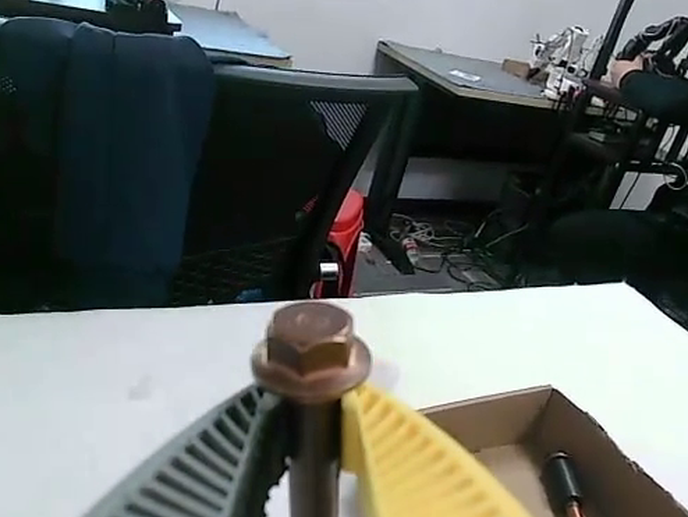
For this image, determine the depth of the spot at (446, 56). Use cm.
=> approx. 319.1 centimetres
For this image, determine the depth of the spot at (535, 280). Use cm.
=> approx. 258.9 centimetres
For this image, determine the depth of the spot at (379, 172). Use cm.
=> approx. 351.9 centimetres
For this image, determine the depth of the spot at (102, 181). Use cm.
=> approx. 57.6 centimetres
For this image, determine the depth of the spot at (509, 322). Use cm.
=> approx. 67.8 centimetres
For this image, determine the depth of the spot at (53, 53). Use cm.
=> approx. 54.9 centimetres
please estimate depth for the spot at (339, 147)
Use cm.
=> approx. 82.3 centimetres
